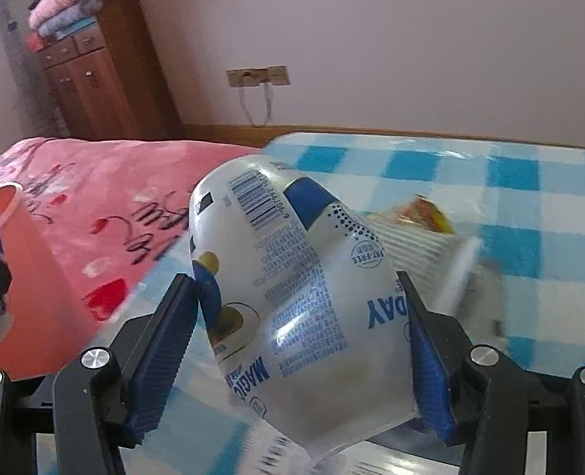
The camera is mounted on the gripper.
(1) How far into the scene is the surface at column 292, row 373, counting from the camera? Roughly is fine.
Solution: The surface at column 292, row 373 sits about 0.1 m away.
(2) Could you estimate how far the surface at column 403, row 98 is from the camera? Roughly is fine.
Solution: Its depth is about 1.4 m.
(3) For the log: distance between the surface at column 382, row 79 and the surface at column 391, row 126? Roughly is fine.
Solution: The distance is about 0.2 m.
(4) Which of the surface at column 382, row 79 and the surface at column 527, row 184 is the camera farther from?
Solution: The surface at column 382, row 79, by depth.
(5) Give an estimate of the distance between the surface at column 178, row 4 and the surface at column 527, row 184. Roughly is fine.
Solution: It comes to 1.9 m.
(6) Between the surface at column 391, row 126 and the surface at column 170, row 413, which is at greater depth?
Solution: Looks like the surface at column 391, row 126.
